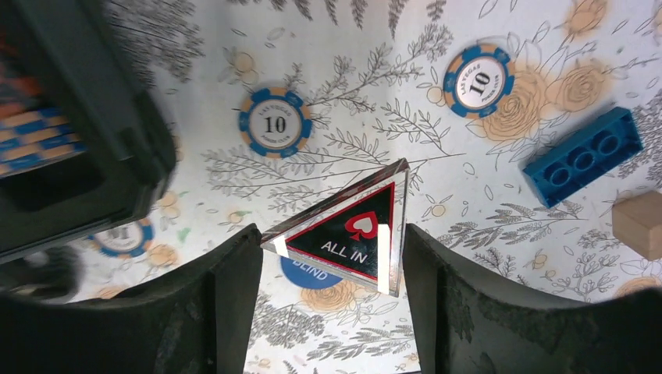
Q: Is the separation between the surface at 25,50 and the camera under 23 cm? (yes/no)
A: Yes
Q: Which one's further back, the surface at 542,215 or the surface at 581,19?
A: surface at 542,215
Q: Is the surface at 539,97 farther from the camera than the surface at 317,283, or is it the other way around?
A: surface at 317,283
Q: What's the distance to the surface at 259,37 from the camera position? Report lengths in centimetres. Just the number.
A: 16.8
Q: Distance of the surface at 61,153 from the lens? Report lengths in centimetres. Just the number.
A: 12.6
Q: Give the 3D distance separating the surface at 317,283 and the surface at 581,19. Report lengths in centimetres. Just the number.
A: 22.4
